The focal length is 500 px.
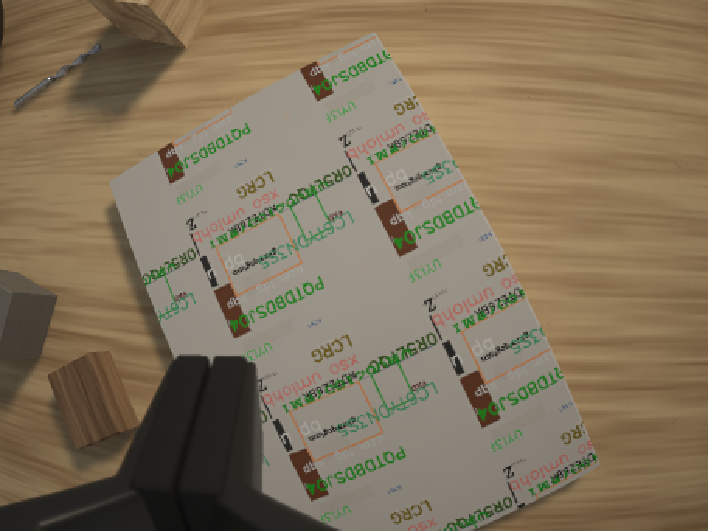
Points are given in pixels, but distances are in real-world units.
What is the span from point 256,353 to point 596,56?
203 mm

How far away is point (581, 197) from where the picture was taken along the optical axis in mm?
198

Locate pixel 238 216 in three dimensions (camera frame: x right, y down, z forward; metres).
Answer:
(-0.048, -0.020, 0.205)

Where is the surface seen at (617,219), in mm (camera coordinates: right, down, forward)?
(113, -19, 195)

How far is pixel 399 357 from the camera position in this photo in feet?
0.63

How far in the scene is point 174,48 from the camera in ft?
0.76

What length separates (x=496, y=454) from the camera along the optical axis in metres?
0.18

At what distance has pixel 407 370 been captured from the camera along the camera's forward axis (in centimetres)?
19.0

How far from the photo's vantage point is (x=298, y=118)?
0.20 meters

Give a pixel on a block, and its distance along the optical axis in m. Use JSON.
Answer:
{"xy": [92, 399], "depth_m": 0.199}

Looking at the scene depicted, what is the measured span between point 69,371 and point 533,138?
0.23 meters

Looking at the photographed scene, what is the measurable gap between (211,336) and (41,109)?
174 millimetres

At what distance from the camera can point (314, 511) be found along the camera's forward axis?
18.9 centimetres

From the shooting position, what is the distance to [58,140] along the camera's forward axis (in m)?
0.24

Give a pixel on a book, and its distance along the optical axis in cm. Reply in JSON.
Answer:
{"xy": [356, 306], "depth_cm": 19.5}
